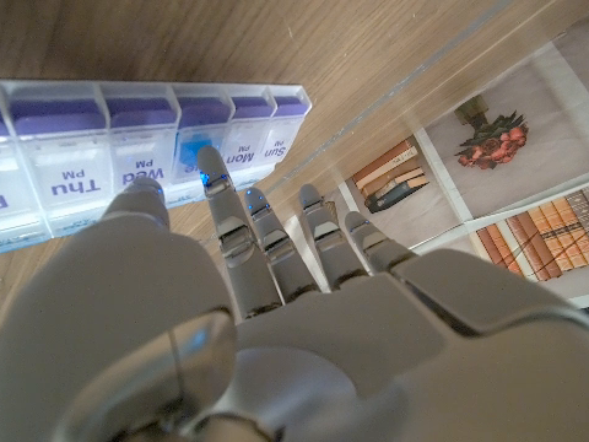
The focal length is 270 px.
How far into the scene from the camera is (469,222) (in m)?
0.506

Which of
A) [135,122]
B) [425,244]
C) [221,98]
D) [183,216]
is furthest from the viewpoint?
[425,244]

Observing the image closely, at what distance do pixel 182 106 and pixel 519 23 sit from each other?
37.1 centimetres

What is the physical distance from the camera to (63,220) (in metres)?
0.139

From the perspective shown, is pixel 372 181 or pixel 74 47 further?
pixel 372 181

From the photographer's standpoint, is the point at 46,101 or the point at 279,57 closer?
the point at 46,101

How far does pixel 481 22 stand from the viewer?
26.0 centimetres

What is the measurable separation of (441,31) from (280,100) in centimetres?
15.6

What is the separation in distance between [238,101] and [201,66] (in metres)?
0.028

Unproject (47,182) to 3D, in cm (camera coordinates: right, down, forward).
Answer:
(-10.9, -1.6, 11.3)

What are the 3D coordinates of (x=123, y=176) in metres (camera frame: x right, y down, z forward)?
(-0.090, -0.022, 0.137)

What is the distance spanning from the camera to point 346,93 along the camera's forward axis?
0.245 metres

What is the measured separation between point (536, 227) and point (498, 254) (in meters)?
0.063

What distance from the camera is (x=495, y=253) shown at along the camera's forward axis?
493 mm

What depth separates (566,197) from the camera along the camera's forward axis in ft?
1.445

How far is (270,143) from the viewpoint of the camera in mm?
194

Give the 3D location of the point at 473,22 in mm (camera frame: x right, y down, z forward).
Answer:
(152, -157, 252)

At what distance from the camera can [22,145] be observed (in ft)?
0.317

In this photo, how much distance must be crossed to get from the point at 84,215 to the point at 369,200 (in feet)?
1.709

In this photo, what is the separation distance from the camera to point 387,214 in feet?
1.892

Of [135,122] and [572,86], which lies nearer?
[135,122]

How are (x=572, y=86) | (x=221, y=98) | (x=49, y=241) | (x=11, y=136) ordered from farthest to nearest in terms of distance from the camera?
(x=572, y=86), (x=49, y=241), (x=221, y=98), (x=11, y=136)
